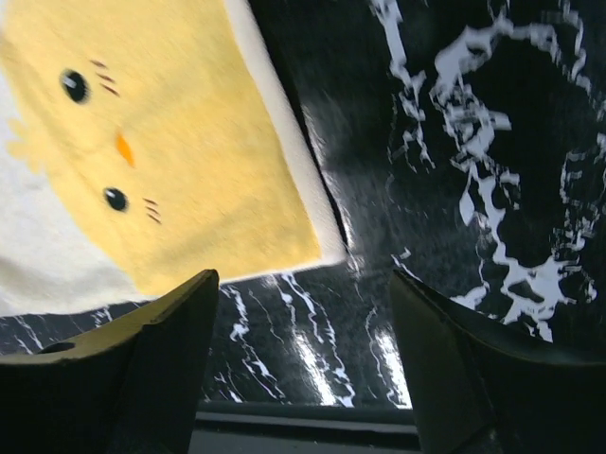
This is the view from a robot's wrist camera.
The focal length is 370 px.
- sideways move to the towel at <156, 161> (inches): 3.6 left
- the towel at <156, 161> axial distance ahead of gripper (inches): 3.9
